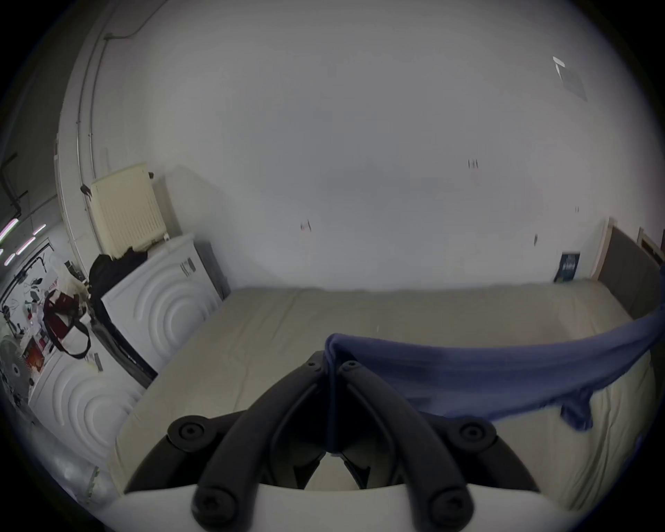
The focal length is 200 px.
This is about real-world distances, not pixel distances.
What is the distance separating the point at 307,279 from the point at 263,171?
53.2 cm

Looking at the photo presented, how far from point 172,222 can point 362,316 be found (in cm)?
131.4

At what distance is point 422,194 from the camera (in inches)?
24.43

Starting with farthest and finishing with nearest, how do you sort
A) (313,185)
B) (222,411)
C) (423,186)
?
(313,185) > (423,186) > (222,411)

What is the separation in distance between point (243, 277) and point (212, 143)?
74.7 cm

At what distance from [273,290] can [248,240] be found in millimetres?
284

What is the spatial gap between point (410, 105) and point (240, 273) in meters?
1.144

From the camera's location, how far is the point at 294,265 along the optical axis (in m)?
0.927

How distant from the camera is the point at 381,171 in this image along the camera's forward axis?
2.038 feet

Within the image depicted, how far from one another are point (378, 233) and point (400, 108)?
46.9 cm

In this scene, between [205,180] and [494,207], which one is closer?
[494,207]

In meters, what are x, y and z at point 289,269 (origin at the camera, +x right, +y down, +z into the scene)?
(-0.215, 0.017, 0.952)

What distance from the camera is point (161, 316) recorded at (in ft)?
2.151

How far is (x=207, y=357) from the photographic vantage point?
0.558 meters

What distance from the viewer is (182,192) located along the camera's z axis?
874mm

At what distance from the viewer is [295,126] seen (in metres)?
0.600

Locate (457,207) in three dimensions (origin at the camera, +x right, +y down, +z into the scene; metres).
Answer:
(0.455, -0.215, 0.606)

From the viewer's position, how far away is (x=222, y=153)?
27.92 inches

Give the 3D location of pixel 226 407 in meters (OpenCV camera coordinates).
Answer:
(-0.290, 0.386, 0.394)

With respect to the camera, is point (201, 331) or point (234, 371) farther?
point (201, 331)

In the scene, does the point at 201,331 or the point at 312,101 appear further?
the point at 201,331

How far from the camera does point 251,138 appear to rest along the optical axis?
653mm

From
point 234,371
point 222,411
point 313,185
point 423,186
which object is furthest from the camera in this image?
point 313,185
